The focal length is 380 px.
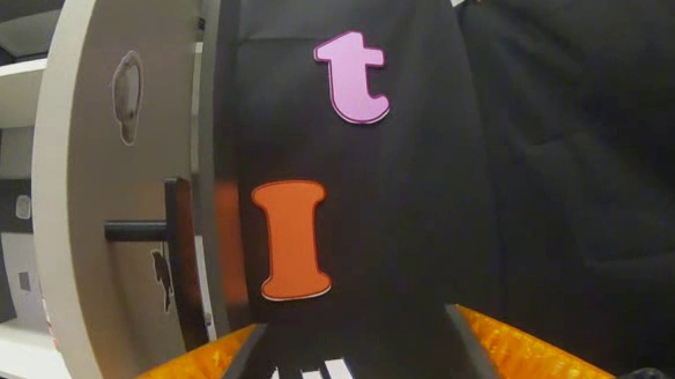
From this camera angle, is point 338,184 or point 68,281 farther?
point 338,184

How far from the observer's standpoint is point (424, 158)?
940 millimetres

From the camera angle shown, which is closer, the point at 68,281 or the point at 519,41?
the point at 68,281

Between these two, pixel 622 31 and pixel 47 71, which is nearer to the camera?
pixel 47 71

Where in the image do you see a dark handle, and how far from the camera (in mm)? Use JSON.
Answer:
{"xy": [153, 229], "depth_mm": 140}

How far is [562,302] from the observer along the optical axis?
2.534ft

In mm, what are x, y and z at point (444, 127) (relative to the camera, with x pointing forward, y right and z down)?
(958, 290, -187)

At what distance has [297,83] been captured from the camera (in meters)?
0.895

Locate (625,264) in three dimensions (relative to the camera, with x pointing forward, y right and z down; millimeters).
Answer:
(633, 644, 206)

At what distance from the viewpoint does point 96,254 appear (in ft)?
0.407

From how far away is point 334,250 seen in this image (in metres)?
0.878

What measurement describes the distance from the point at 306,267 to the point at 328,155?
31.1 cm

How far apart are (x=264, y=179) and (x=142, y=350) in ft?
2.361

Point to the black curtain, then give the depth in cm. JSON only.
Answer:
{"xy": [642, 142], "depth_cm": 59.4}

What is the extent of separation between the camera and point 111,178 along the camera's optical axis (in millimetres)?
148

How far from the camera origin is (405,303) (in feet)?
2.945

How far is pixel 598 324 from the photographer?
67.5 cm

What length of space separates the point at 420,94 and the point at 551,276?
65.5 cm

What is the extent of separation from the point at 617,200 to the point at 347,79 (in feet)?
2.468
